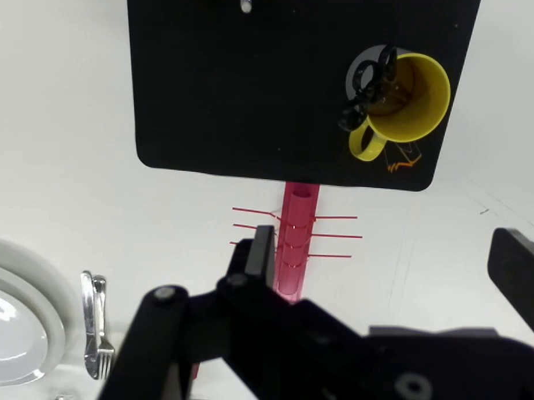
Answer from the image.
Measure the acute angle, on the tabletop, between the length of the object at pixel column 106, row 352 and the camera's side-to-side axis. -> 83°.
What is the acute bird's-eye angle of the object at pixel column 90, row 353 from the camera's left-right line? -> 81°.
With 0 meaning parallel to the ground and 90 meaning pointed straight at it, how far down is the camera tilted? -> 64°.
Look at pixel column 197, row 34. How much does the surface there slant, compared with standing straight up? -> 89°.
